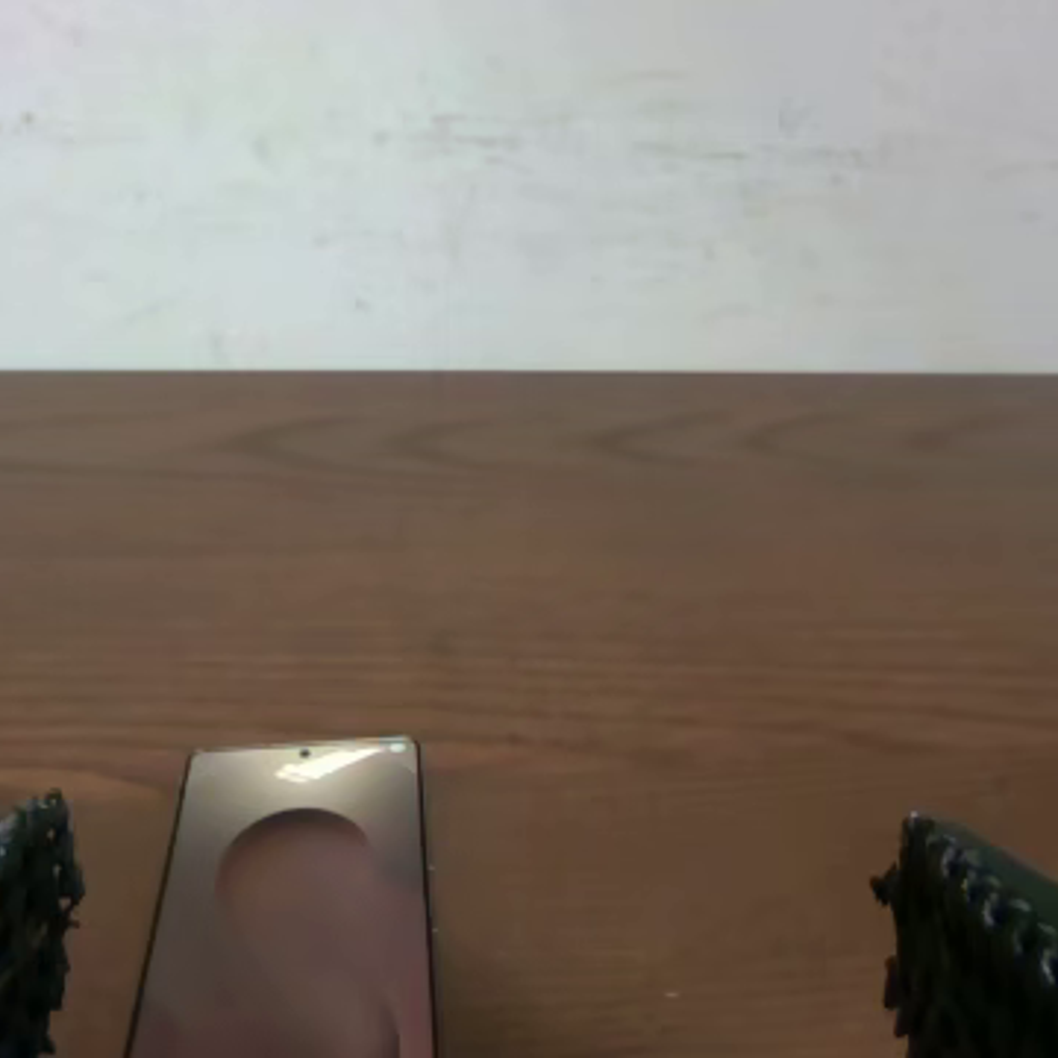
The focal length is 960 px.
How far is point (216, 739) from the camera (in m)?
0.335
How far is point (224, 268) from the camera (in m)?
0.572
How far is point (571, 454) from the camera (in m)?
0.540
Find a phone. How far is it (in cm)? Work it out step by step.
Location: (292, 930)
Edge pixels: (160, 897), (427, 897)
Span in pixels = 427 - 160 = 267 px
True span ≈ 7.9 cm
Distance = focal length × true span / span in pixels = 960 × 7.9 / 267 = 28.4 cm
